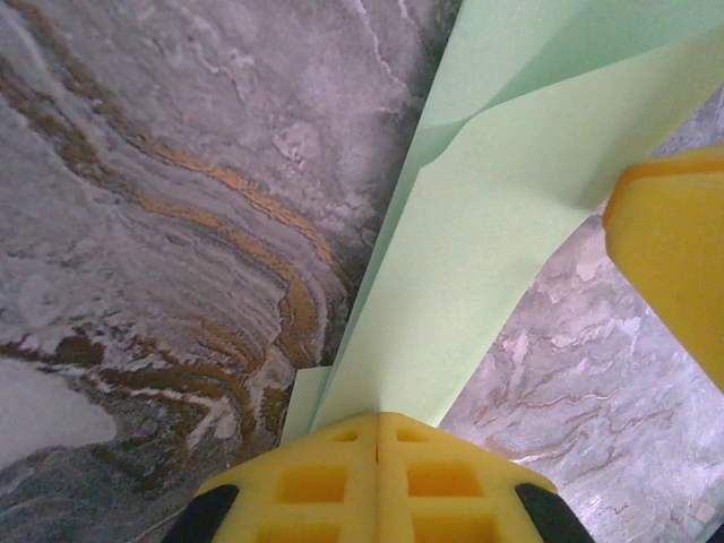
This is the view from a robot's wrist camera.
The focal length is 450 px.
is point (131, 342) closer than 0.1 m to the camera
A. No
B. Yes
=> B
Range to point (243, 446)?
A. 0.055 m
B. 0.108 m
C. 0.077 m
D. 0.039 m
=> C
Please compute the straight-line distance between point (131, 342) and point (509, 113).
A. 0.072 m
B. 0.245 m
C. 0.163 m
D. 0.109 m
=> A
